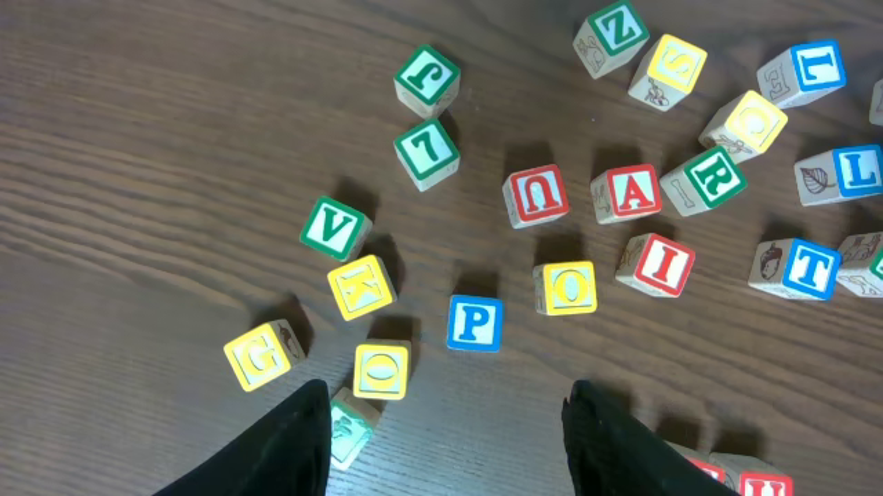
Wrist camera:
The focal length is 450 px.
The yellow-topped end cube at (381, 356) on the left side of the tool? (yes/no) Answer: yes
The yellow cube at (363, 290) on the left side of the tool? (yes/no) Answer: yes
What's the planar correction from the current tool axis to the green-topped cube at (428, 152)? Roughly is fine. Answer: 9 millimetres to the left, 7 millimetres up
Does the TCP fall short of the green-topped cube at (428, 152) after 340 millimetres along its heading? (yes/no) Answer: no
